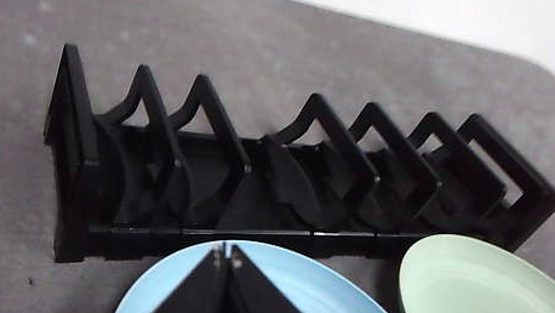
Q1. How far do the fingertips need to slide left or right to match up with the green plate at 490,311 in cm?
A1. Right: 20.7 cm

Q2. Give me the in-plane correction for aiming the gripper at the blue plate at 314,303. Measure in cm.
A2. Right: 5.7 cm and down: 14.9 cm

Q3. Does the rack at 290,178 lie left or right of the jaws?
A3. Right

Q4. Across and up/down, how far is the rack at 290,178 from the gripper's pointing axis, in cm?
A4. Right: 5.0 cm and down: 10.2 cm

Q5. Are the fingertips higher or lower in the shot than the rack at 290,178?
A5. Lower

